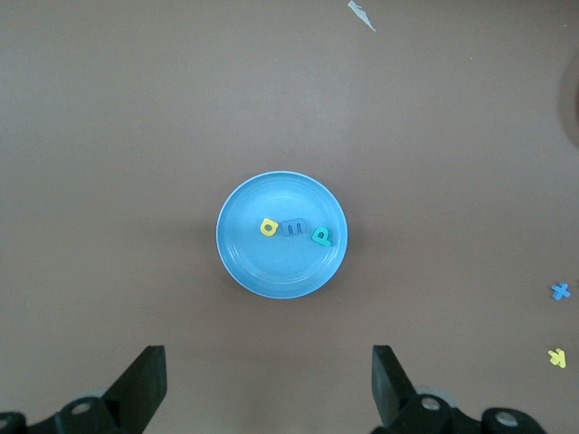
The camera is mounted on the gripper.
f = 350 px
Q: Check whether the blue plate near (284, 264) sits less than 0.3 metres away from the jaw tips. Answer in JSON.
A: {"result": false}
